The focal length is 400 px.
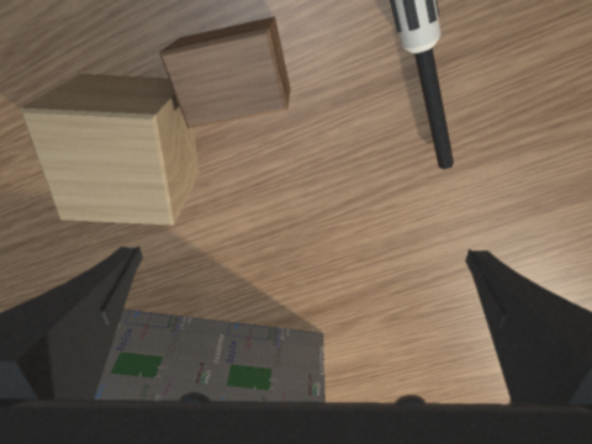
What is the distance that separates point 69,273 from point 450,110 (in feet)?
0.812

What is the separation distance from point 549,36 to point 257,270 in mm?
194

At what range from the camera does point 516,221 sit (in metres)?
0.230

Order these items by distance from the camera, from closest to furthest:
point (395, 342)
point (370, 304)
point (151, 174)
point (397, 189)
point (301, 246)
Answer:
1. point (151, 174)
2. point (397, 189)
3. point (301, 246)
4. point (370, 304)
5. point (395, 342)

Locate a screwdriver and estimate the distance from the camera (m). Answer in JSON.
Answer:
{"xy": [421, 41], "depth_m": 0.162}

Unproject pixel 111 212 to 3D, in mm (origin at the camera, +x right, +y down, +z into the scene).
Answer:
(-79, -4, 175)

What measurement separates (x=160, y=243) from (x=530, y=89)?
0.215 m

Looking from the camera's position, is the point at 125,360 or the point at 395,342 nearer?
the point at 125,360

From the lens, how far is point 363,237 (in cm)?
24.0

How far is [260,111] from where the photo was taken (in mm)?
165

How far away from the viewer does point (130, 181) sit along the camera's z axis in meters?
0.166

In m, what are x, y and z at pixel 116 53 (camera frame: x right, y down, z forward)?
(-0.081, -0.076, 0.185)

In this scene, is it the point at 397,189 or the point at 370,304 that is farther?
the point at 370,304

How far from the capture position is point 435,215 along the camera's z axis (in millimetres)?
229

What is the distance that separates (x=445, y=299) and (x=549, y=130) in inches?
4.77

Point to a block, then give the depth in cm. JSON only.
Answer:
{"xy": [114, 148], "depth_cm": 15.7}

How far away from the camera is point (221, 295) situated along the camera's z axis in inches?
10.66

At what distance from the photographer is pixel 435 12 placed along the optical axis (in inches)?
6.28

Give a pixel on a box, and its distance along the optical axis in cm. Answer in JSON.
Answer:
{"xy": [211, 360], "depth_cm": 25.7}

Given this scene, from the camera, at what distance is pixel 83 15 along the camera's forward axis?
0.177m
